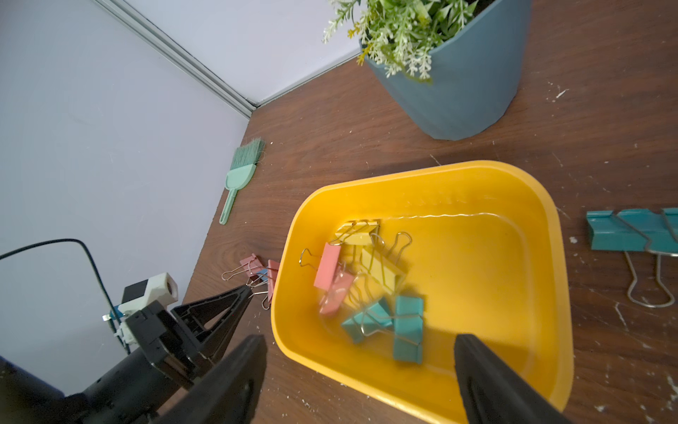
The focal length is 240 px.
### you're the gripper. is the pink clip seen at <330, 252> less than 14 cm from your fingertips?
no

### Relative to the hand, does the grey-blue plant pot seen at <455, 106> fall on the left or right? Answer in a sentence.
Relative to the gripper, the grey-blue plant pot seen at <455, 106> is on the right.

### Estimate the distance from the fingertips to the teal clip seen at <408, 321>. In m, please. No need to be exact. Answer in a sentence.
Measured at the fingertips, my distance to the teal clip seen at <408, 321> is 0.14 m.

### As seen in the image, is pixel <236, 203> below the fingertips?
No.

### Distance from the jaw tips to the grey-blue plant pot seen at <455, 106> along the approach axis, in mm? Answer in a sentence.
Measured along the approach axis, the fingertips are short of the grey-blue plant pot seen at <455, 106> by 166 mm.

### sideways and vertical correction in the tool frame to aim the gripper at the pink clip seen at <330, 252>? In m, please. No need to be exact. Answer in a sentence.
To center the pink clip seen at <330, 252> on the tool axis, the gripper moves 0.03 m left and 0.08 m down.

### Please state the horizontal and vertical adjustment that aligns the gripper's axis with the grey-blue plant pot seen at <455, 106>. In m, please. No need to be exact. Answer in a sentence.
The alignment correction needed for the grey-blue plant pot seen at <455, 106> in the tool frame is 0.09 m right and 0.07 m up.

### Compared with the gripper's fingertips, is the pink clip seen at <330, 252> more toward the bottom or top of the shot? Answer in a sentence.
The pink clip seen at <330, 252> is nearer the top of the shot than the gripper's fingertips.

